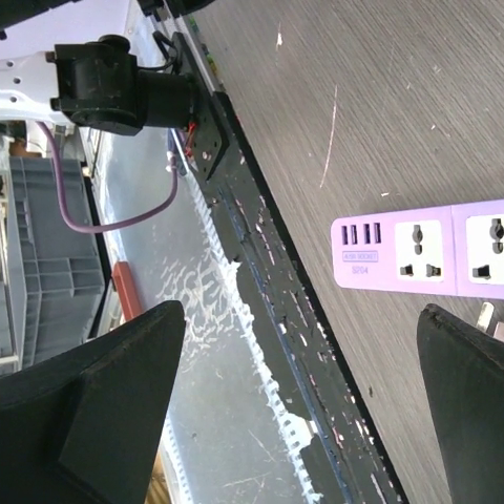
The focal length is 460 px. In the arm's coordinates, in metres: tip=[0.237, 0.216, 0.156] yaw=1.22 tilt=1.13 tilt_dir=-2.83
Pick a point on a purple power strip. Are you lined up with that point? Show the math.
Purple power strip: pixel (489, 249)
Going straight down, the gripper lands at: (491, 283)
Gap right in the picture ≈ 0.000 m
Gap up in the picture ≈ 0.016 m
Picture right, in the arm's axes = (cos(yaw), sin(yaw)) = (cos(1.22), sin(1.22)) = (0.344, 0.939)
Picture up, in the arm's axes = (-sin(yaw), cos(yaw)) = (-0.939, 0.344)
Move = gap right × picture right + gap up × picture up = 0.000 × (0.344, 0.939) + 0.016 × (-0.939, 0.344) = (-0.015, 0.006) m
New position = tip + move = (0.237, 0.216) + (-0.015, 0.006) = (0.222, 0.222) m
Length of the move = √((-0.015)² + 0.006²) = 0.016 m
Lined up (within 0.02 m)? 0.016 < 0.02, so yes
